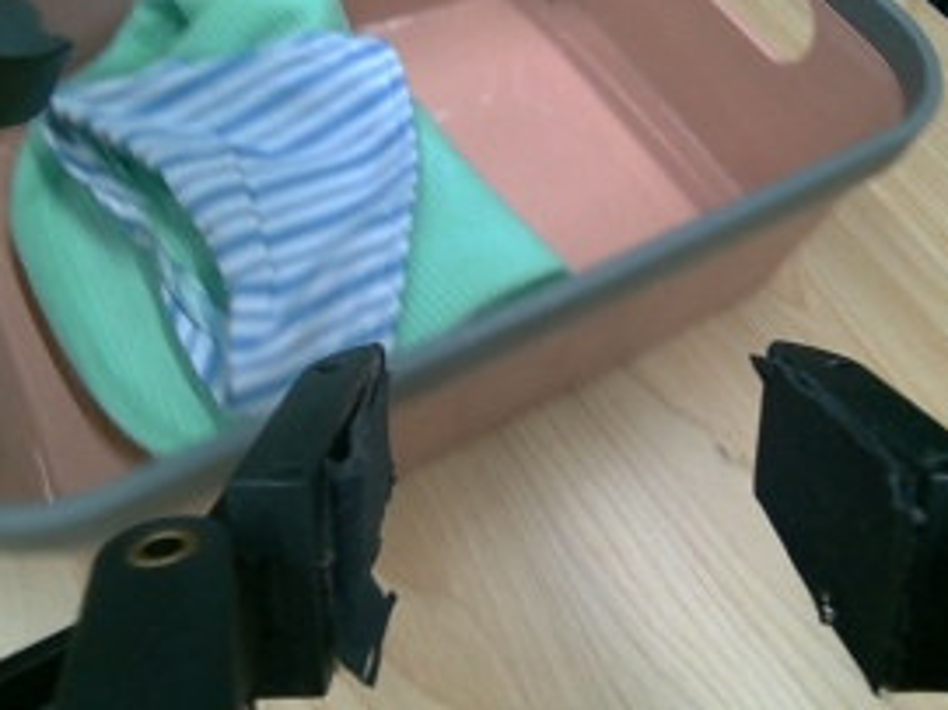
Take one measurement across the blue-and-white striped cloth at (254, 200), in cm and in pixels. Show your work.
Actual size ~ 8.9 cm
Endpoints: (155, 253), (412, 118)
Apparent size = sqrt((412 - 155)**2 + (253 - 118)**2) = 290 px
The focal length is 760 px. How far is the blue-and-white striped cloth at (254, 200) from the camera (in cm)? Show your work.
Distance from the camera = focal length * actual size / apparent size = 760 * 8.9 / 290 = 23.3 cm
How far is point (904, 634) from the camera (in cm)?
7.1
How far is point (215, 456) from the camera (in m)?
0.124
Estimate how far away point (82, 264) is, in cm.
23.5
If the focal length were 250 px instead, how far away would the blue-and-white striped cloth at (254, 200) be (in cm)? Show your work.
Distance from the camera = focal length * actual size / apparent size = 250 * 8.9 / 290 = 7.7 cm
